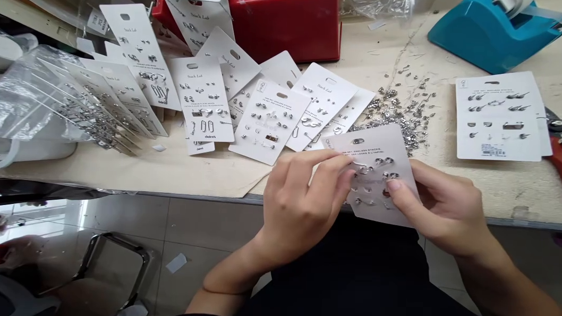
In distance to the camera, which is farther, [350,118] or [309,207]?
[350,118]

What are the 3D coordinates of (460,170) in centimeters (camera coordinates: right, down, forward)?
(22.5, 2.2, 17.5)

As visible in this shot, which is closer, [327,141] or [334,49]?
[327,141]

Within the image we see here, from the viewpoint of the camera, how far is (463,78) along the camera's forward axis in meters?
0.170

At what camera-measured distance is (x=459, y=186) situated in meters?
0.097

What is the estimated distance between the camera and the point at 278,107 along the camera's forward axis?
21.9 cm

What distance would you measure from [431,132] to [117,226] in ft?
6.834

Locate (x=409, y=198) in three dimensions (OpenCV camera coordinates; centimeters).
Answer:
(9.9, 4.1, 11.5)

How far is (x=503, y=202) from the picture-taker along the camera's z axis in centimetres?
15.8

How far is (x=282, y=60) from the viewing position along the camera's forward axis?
0.219 m

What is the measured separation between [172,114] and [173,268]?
1.616 meters

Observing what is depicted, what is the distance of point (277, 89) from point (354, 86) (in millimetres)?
96

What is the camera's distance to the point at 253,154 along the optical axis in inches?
9.98

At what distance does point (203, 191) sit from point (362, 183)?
0.812ft

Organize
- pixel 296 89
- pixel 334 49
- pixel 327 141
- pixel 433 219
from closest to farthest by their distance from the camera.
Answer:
pixel 433 219 < pixel 327 141 < pixel 296 89 < pixel 334 49

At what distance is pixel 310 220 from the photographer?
11.9 cm

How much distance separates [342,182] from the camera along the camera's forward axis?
143mm

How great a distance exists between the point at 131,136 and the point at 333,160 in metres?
0.362

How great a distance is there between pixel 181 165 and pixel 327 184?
0.274 meters

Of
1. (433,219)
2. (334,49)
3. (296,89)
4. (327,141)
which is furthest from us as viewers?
(334,49)

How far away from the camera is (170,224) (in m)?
1.343

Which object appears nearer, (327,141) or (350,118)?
(327,141)

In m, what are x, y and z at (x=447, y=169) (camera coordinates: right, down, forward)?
(0.212, 0.019, 0.180)
